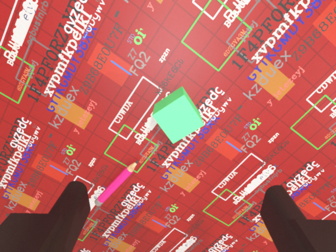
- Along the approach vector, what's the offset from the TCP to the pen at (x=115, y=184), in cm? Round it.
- about 13 centimeters
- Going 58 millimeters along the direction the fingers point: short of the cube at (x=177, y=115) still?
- yes
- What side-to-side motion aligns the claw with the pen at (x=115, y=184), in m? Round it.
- left 0.07 meters
